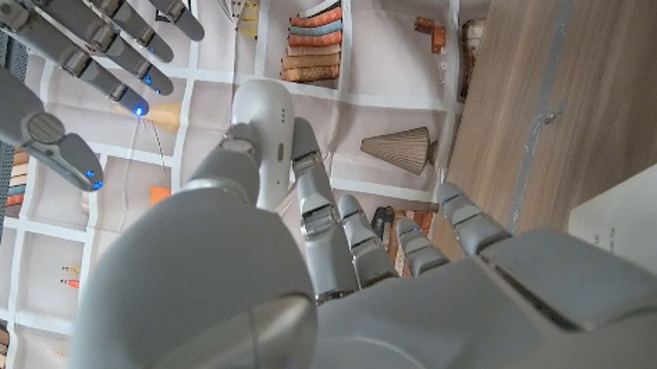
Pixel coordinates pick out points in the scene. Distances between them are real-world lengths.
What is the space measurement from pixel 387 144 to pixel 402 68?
0.402 ft

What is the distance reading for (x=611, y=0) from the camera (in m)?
0.225

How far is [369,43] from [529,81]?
31.2 cm

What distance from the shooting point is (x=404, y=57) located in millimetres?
552

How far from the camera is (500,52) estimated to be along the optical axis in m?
0.424

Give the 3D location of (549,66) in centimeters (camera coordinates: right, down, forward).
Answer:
(20.6, -10.0, 28.9)

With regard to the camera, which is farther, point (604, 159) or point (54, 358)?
point (54, 358)

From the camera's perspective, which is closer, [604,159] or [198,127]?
[604,159]

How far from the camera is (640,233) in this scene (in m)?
0.124

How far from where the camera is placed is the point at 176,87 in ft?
1.988

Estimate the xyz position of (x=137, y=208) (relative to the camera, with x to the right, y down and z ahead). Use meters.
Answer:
(-0.375, 0.044, 0.617)

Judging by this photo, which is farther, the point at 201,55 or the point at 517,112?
the point at 201,55

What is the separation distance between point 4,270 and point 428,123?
0.887m

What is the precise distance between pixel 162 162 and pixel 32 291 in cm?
37.7

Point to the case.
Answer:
(262, 131)

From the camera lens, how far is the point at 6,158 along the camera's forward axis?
4.049ft

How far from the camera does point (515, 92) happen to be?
0.348m

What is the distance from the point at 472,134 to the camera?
1.499 feet
